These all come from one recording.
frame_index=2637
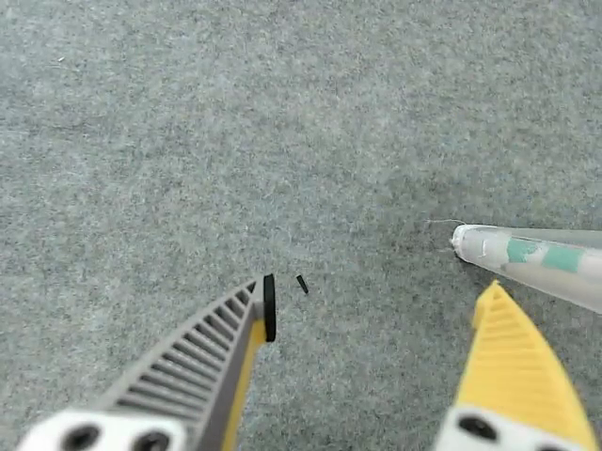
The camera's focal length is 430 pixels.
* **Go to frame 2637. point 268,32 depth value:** 29.3 centimeters
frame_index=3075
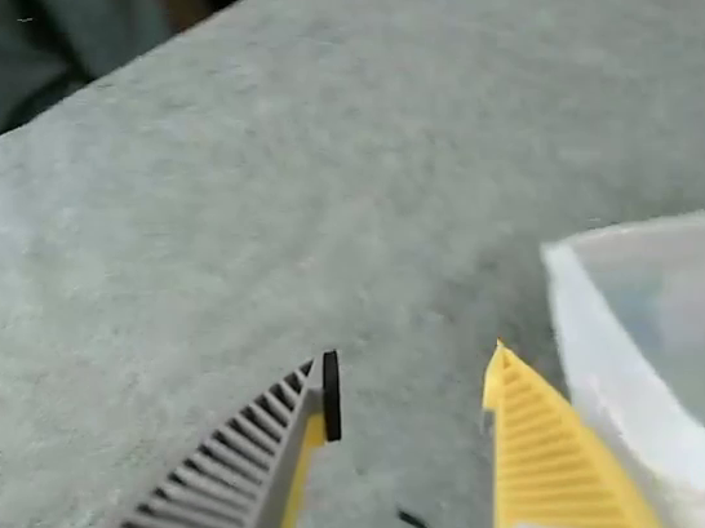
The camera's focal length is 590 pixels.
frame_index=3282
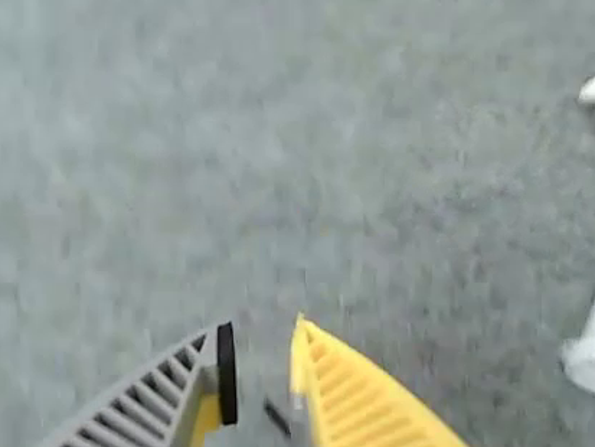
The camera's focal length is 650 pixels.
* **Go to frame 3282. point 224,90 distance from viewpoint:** 27.1 centimeters
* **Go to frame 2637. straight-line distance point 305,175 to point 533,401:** 21.1 centimeters
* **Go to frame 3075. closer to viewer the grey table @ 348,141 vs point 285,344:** point 285,344
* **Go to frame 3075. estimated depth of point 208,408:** 25.8 centimeters
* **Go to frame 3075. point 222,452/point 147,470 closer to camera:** point 222,452
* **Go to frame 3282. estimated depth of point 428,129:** 27.2 centimeters
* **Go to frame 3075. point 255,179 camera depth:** 31.7 centimeters
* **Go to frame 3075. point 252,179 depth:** 31.7 centimeters
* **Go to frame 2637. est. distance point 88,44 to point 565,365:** 36.9 centimeters
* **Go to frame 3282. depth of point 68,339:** 20.7 centimeters
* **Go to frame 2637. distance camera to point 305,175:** 27.8 centimeters
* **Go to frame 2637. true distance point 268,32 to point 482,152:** 16.9 centimeters
